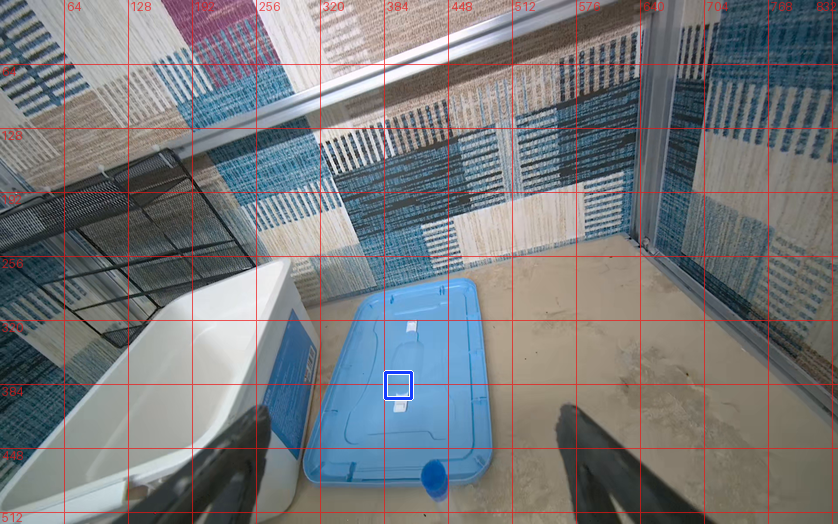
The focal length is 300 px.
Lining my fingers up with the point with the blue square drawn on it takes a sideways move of 0.020 m left.
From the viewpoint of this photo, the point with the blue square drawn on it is 0.443 m away.
